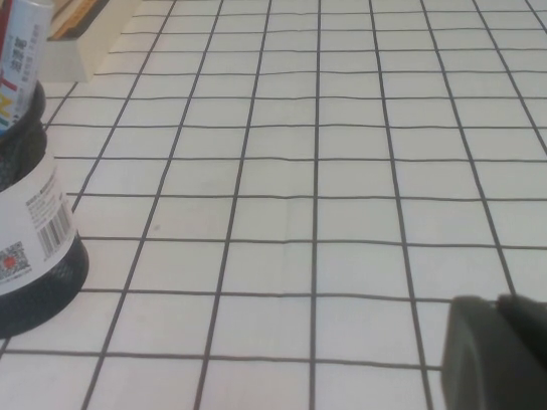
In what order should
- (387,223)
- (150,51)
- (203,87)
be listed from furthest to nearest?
(150,51), (203,87), (387,223)

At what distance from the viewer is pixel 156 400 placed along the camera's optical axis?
256 millimetres

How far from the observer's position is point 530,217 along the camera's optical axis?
13.41 inches

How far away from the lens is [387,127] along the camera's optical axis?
1.374ft

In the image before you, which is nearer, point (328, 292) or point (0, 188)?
point (0, 188)

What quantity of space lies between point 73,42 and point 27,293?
252 millimetres

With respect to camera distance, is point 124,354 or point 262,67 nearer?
point 124,354

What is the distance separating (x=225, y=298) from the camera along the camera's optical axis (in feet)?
0.985

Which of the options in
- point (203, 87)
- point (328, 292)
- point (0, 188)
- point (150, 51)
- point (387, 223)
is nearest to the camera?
point (0, 188)

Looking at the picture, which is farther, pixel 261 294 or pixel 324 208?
pixel 324 208

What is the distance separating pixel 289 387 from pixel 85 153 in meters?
0.228

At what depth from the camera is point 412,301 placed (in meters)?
0.294

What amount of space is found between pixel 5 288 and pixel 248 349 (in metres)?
0.112

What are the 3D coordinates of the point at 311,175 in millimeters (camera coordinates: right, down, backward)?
(23, -18, -378)

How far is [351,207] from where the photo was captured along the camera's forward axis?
1.157 ft

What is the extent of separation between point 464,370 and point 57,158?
0.351m

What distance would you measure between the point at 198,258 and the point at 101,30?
27.3 centimetres

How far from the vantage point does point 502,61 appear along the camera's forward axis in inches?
19.11

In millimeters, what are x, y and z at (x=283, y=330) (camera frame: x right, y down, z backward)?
(4, 59, -283)

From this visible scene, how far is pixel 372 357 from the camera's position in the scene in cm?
27.0

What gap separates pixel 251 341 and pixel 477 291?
112 mm

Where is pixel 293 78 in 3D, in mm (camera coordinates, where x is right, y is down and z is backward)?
(15, -98, -477)

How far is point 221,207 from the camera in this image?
1.171ft
